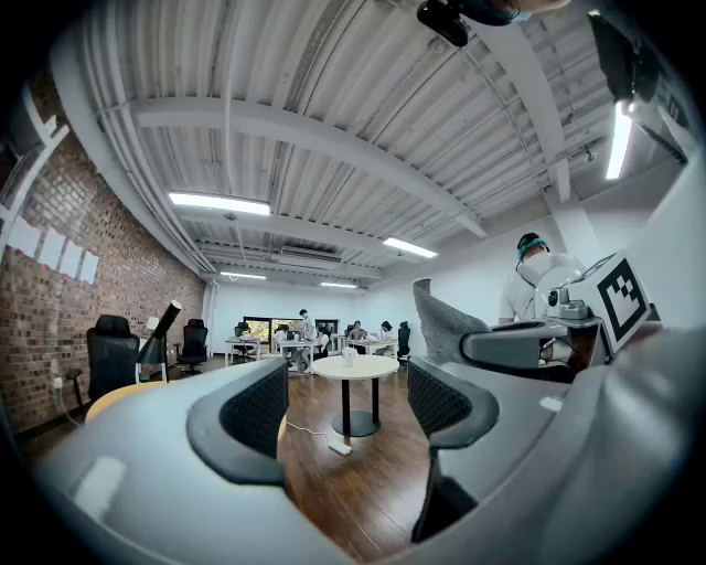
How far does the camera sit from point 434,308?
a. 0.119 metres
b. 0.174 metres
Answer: b.
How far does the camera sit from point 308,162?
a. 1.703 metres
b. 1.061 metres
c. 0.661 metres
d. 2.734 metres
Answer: a.
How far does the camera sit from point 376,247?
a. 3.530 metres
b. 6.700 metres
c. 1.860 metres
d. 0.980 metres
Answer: a.
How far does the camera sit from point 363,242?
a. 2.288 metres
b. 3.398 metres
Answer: b.
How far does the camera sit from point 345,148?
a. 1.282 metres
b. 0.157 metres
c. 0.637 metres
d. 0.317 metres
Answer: a.
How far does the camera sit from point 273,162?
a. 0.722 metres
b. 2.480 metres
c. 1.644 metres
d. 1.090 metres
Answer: c.
